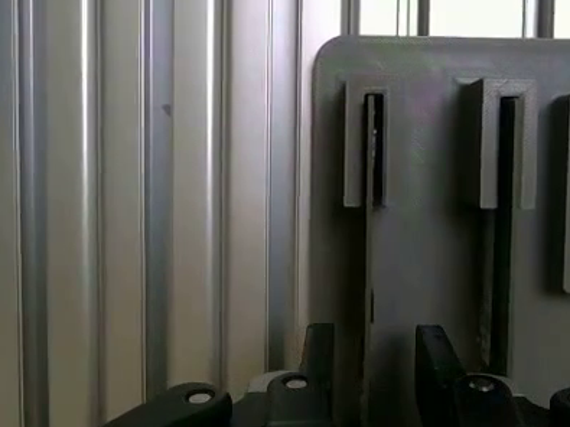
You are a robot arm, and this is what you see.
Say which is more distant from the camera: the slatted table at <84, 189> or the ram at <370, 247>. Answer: The slatted table, by depth.
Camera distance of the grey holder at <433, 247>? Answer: Around 17.4 cm.
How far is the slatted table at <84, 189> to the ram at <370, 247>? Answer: It comes to 9.7 cm.
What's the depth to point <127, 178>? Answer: Close to 18.8 cm.
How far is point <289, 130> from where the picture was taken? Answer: Its depth is about 18.2 cm.
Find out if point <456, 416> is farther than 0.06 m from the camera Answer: yes
